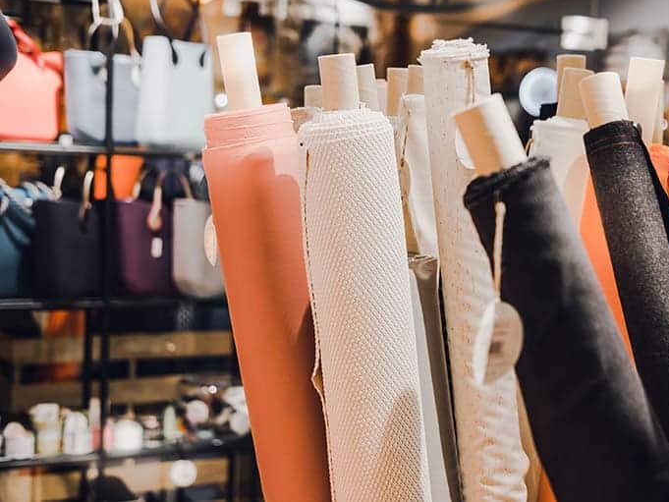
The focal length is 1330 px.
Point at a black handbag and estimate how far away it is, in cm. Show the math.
Position in the image: (68, 246)
Endpoints: (61, 175), (65, 298)
Apparent size = √((65 - 61)² + (298 - 175)²) = 123 px
Physical size ≈ 38.9 cm
Depth = focal length · physical size / apparent size = 1330 · 38.9 / 123 = 420.6 cm
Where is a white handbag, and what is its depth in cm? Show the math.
Position in the image: (174, 92)
Endpoints: (171, 145), (177, 39)
Apparent size = √((177 - 171)² + (145 - 39)²) = 106 px
Physical size ≈ 34.4 cm
Depth = focal length · physical size / apparent size = 1330 · 34.4 / 106 = 431.6 cm
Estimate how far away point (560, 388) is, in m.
1.697
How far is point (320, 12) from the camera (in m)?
5.134
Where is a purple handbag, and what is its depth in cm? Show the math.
Position in the image: (145, 244)
Endpoints: (142, 294), (159, 173)
Apparent size = √((159 - 142)² + (294 - 173)²) = 122 px
Physical size ≈ 39.8 cm
Depth = focal length · physical size / apparent size = 1330 · 39.8 / 122 = 433.9 cm
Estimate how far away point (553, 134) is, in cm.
203.5
